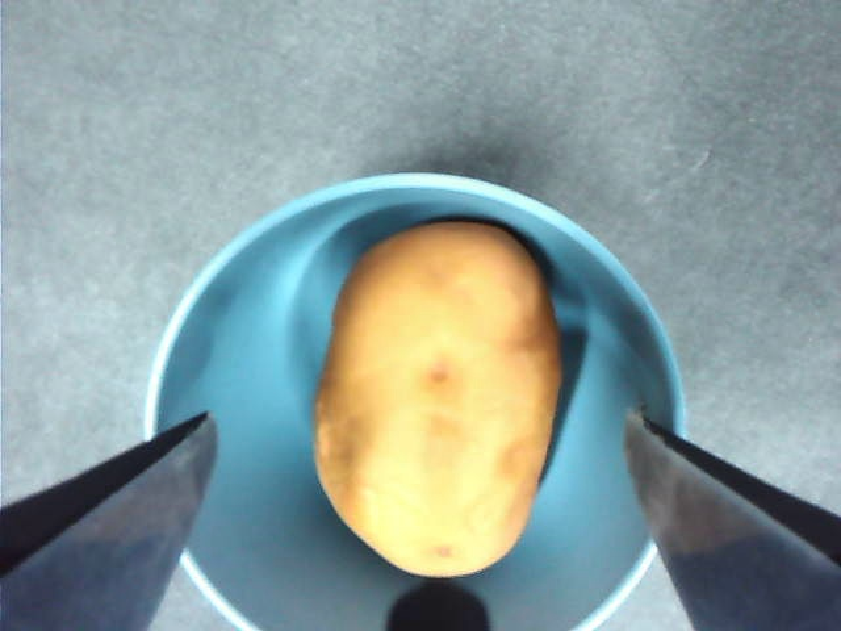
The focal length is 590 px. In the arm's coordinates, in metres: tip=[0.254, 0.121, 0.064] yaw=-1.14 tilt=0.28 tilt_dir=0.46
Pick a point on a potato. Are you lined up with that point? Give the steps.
Potato: pixel (436, 395)
Spot straight below the gripper: (430, 427)
Error right in the image ≈ 0.001 m
Error up in the image ≈ 0.009 m
Image right, in the arm's axes = (cos(yaw), sin(yaw)) = (cos(-1.14), sin(-1.14)) = (0.418, -0.909)
Image up, in the arm's axes = (-sin(yaw), cos(yaw)) = (0.909, 0.418)
Move = error right × image right + error up × image up = 0.001 × (0.418, -0.909) + 0.009 × (0.909, 0.418) = (0.009, 0.003) m
Goal = tip + move = (0.254, 0.121) + (0.009, 0.003) = (0.263, 0.124) m
Distance to move = √(0.009² + 0.003²) = 0.009 m
Lined up (within 0.02 m)? 0.009 < 0.02, so yes
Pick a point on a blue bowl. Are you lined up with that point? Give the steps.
Blue bowl: pixel (249, 329)
Spot straight below the gripper: (430, 427)
Error right in the image ≈ -0.048 m
Error up in the image ≈ 0.019 m
Image right, in the arm's axes = (cos(yaw), sin(yaw)) = (cos(-1.14), sin(-1.14)) = (0.418, -0.909)
Image up, in the arm's axes = (-sin(yaw), cos(yaw)) = (0.909, 0.418)
Move = error right × image right + error up × image up = -0.048 × (0.418, -0.909) + 0.019 × (0.909, 0.418) = (-0.003, 0.052) m
Goal = tip + move = (0.254, 0.121) + (-0.003, 0.052) = (0.251, 0.173) m
Distance to move = √((-0.003)² + 0.052²) = 0.052 m
Lined up (within 0.02 m)? 0.052 ≥ 0.02, so no
